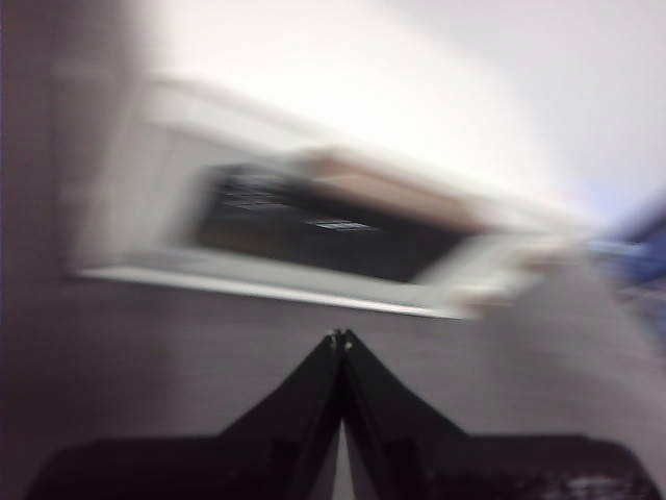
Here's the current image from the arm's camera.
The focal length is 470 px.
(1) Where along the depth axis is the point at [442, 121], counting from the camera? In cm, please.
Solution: 35.8 cm
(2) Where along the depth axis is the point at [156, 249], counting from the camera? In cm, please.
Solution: 30.9 cm
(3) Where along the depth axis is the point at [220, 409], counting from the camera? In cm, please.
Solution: 34.0 cm
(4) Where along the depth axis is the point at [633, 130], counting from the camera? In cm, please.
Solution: 108.8 cm
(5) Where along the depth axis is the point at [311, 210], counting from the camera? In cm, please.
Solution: 30.8 cm
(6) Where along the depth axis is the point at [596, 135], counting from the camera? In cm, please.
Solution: 108.4 cm
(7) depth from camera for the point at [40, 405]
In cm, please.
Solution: 27.9 cm
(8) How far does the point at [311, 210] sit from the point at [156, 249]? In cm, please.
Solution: 10.4 cm
